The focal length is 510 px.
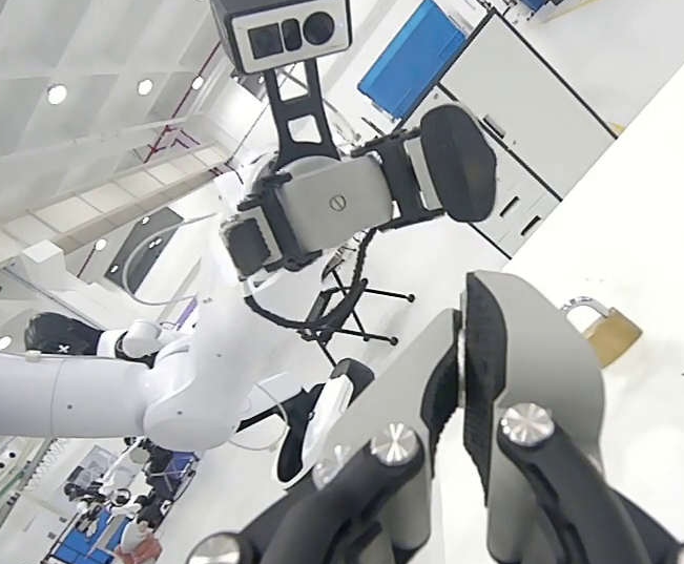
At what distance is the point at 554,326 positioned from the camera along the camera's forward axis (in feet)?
0.35

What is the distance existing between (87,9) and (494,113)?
5.66m

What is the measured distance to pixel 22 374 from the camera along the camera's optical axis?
1.980 feet

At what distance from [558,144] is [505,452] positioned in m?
2.09

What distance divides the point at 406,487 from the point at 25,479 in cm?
786.2

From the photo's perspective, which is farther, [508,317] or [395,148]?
[395,148]

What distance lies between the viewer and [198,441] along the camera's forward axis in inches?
23.50

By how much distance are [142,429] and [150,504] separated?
5440mm

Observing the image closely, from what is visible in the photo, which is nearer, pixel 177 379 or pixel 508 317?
pixel 508 317

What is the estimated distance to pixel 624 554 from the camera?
0.07m

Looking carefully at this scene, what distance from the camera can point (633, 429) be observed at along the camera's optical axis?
0.31 metres

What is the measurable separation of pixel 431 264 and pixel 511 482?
11.188ft

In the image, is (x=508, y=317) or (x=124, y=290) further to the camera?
(x=124, y=290)

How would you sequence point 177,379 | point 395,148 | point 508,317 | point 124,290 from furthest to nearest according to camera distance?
point 124,290 > point 177,379 > point 395,148 > point 508,317

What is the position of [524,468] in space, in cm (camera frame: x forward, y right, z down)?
(8.3, 3.2, 3.2)

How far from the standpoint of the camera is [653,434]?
29.2 centimetres

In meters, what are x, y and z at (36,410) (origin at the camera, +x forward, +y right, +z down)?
(0.598, -0.331, 0.138)

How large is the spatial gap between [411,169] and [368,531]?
0.23m

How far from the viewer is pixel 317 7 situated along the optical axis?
0.952 feet

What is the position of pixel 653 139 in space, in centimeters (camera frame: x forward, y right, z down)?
(50.8, 34.2, -16.2)

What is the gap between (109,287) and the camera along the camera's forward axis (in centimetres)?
772.2

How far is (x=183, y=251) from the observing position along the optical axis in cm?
721.3

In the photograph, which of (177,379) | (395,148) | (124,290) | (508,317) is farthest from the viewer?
(124,290)
